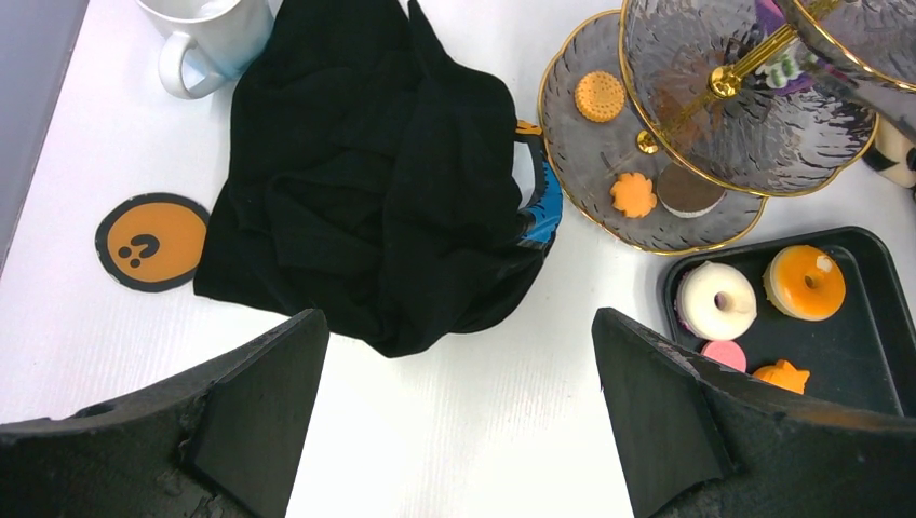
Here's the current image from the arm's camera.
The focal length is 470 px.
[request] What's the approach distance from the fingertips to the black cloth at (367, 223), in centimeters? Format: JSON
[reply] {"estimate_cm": 16.8}
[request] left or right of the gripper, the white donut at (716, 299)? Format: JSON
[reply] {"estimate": "right"}
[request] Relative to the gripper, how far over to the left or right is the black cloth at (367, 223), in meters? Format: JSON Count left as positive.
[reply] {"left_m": 0.071}
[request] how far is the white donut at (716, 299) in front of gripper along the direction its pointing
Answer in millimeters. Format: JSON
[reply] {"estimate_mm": 159}
